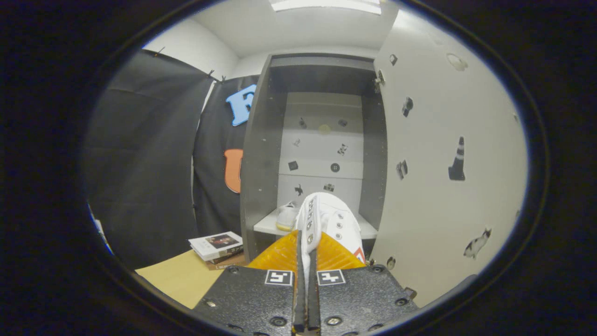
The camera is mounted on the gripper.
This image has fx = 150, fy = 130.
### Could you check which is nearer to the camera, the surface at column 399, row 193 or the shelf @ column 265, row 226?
The surface at column 399, row 193.

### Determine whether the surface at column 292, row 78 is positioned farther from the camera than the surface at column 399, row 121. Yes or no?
Yes.

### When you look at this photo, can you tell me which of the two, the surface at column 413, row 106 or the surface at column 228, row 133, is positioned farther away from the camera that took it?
The surface at column 228, row 133.

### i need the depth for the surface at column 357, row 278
About 6.1 centimeters.

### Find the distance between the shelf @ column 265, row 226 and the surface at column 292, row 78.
About 58.9 centimeters.

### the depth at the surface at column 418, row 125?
About 19.4 centimeters.

